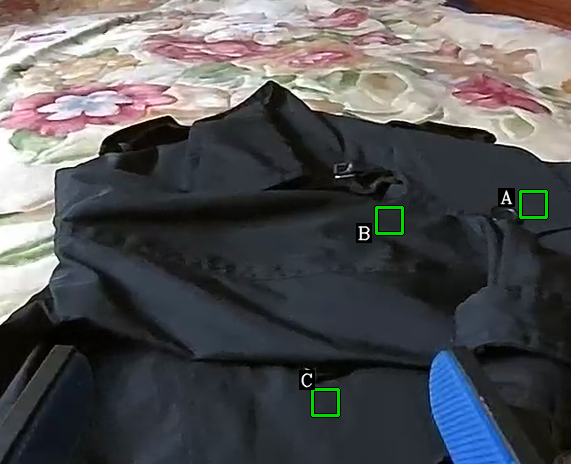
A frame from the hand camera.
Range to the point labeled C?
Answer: 22.8 cm
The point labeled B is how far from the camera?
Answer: 34.5 cm
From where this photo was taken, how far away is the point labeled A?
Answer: 37.9 cm
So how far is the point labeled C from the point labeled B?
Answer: 15.0 cm
